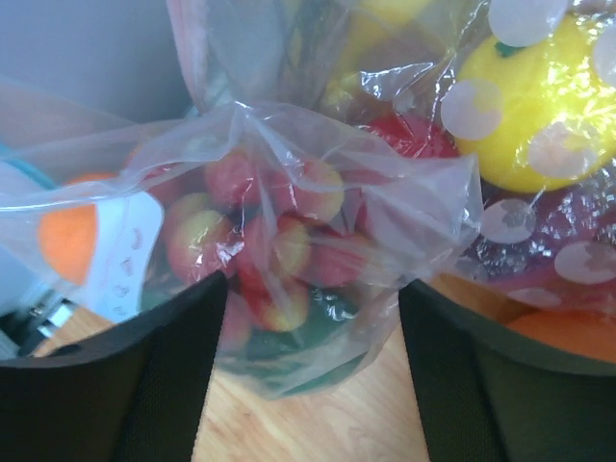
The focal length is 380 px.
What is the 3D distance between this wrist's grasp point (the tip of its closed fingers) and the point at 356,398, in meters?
0.178

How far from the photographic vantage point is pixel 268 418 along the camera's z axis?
0.976 feet

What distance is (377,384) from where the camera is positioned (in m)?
0.285

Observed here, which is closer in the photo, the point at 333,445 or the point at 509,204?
the point at 509,204

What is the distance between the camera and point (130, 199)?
0.161 metres

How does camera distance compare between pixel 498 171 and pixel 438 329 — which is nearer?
pixel 438 329

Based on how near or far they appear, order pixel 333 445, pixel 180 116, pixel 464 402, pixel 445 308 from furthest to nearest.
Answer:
pixel 333 445
pixel 180 116
pixel 445 308
pixel 464 402

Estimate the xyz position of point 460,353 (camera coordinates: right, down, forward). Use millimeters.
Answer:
(35, 28, 89)

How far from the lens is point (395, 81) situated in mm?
174

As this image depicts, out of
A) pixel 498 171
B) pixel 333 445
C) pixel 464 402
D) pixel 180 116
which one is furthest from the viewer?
pixel 333 445

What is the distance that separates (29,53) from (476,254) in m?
0.227

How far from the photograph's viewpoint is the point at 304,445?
0.977 feet

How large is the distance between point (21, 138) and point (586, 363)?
9.49 inches

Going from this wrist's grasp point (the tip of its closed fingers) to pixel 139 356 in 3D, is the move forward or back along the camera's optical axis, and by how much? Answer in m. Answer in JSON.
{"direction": "back", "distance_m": 0.072}

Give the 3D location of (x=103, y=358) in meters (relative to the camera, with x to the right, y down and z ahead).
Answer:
(-0.039, 0.023, 0.069)

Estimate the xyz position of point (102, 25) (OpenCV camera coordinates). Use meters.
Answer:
(-0.099, -0.097, 0.173)

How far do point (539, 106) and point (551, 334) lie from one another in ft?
0.416

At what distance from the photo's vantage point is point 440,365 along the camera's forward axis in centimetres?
10.2

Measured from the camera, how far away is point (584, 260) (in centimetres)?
17.2

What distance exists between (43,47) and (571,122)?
0.222m

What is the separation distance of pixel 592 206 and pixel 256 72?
16.3cm

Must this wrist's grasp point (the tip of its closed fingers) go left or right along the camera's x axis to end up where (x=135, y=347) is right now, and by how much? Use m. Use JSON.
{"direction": "left", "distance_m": 0.036}

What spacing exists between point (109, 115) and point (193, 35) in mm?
96

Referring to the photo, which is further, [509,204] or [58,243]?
[58,243]

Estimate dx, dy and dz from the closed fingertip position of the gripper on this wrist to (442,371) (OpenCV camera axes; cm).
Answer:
(3.6, 1.7, -4.8)

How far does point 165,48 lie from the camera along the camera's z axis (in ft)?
0.700

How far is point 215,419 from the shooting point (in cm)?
30.3
